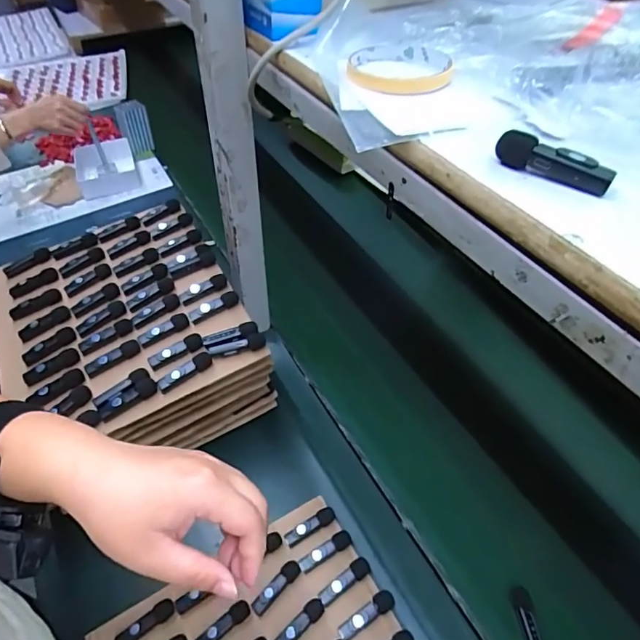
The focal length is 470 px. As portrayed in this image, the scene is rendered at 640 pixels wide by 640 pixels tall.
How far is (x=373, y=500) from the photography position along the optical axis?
0.62 meters

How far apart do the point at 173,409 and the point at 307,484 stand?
21.0 centimetres

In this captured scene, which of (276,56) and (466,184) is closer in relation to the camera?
(466,184)

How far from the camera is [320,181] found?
1109mm

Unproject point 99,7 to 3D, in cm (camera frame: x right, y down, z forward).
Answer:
(-76.2, -108.1, 159.7)

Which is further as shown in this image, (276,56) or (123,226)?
(123,226)

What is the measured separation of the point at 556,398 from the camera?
0.80 m

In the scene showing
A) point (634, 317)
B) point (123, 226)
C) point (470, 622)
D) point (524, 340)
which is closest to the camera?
point (634, 317)

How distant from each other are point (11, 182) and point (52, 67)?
64.2cm

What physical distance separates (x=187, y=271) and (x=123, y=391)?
0.19 m

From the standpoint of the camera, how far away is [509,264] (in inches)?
10.86

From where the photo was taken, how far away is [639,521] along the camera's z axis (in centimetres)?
69.0

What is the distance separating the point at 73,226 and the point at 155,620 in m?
0.80

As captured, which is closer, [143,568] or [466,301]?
[143,568]

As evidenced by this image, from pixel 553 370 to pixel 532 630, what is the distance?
40.8 cm

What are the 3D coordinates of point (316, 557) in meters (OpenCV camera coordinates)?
(-0.005, 0.272, 0.548)

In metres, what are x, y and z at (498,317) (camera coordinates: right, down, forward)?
(0.317, -0.006, 0.853)

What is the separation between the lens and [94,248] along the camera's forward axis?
2.218 ft

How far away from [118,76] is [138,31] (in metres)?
0.32

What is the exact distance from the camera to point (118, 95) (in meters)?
1.33

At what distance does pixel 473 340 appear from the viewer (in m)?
0.91

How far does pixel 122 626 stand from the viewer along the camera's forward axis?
0.51 m

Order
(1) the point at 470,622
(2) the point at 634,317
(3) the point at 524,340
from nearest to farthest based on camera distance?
(2) the point at 634,317, (1) the point at 470,622, (3) the point at 524,340
